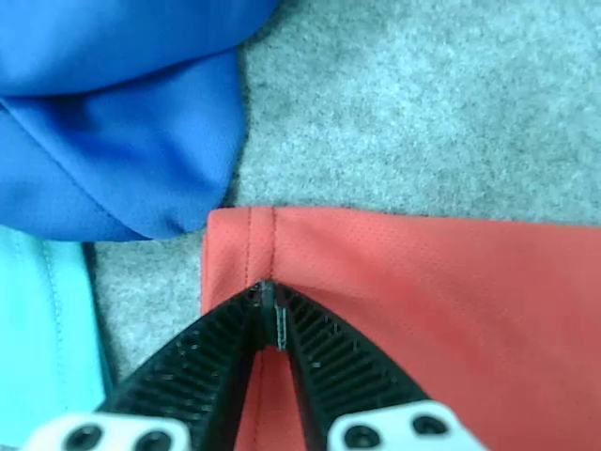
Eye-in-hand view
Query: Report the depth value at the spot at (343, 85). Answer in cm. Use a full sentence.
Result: The camera's distance to the spot at (343, 85) comes out to 14.2 cm.
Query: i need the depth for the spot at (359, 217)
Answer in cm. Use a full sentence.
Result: The spot at (359, 217) lies at roughly 12.8 cm from the camera.
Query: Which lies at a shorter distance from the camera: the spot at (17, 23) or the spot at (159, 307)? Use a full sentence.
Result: The spot at (17, 23) and the spot at (159, 307) differ in depth, and the closer of them is the spot at (17, 23).
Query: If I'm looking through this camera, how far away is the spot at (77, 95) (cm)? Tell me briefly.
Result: The spot at (77, 95) sits 12.5 cm from the camera.
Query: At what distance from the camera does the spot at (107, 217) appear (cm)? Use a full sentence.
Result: Measured from the camera, the spot at (107, 217) is 11.2 cm away.
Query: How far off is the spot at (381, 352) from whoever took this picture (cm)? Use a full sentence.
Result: The distance from the camera to the spot at (381, 352) is 9.5 cm.
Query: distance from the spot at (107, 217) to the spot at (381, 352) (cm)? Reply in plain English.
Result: Straight-line distance, the spot at (107, 217) to the spot at (381, 352): 7.6 cm.
